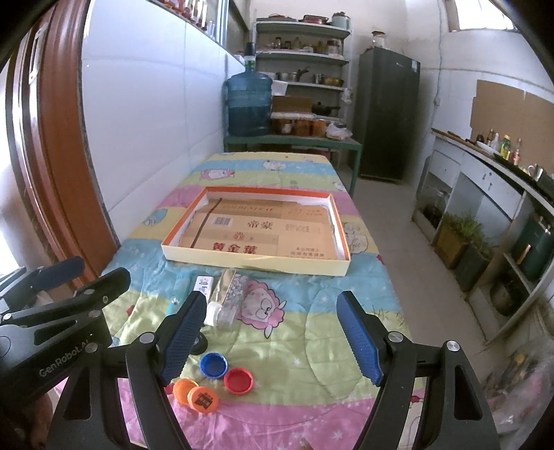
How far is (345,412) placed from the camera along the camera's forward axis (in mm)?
157

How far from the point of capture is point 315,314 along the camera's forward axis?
0.26 metres

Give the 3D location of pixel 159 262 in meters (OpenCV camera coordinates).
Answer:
(-0.195, 0.044, 0.325)

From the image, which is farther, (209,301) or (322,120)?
(322,120)

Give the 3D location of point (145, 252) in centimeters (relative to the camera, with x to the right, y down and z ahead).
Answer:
(-23.5, 2.9, 34.3)

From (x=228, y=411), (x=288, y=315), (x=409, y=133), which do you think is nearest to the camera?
(x=228, y=411)

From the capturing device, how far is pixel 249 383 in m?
0.18

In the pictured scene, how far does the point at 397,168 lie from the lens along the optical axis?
6.651ft

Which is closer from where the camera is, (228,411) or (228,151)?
(228,411)

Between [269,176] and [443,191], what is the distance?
136.2cm

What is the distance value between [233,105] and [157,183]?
0.83m

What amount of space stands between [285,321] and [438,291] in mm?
1118

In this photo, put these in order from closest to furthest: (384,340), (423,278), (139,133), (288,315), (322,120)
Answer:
(384,340), (288,315), (139,133), (423,278), (322,120)

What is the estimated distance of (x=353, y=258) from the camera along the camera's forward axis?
35.2cm

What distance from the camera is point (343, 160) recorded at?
2346 mm

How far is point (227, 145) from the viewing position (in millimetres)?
1145

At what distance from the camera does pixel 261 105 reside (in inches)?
41.61

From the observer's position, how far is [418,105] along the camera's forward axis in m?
1.63

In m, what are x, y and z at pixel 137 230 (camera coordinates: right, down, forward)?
(-0.294, -0.014, 0.395)

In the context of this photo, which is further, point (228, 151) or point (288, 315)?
point (228, 151)

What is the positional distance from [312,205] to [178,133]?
47.2cm

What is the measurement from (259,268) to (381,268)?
208mm

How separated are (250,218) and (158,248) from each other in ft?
0.62
